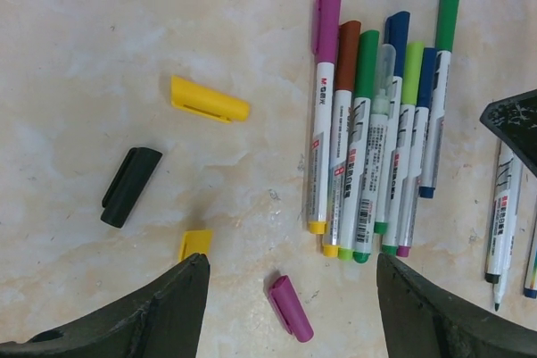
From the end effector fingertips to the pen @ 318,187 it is 85 mm.
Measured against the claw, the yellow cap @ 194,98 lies left.
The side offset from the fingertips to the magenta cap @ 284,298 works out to 4 mm to the left.
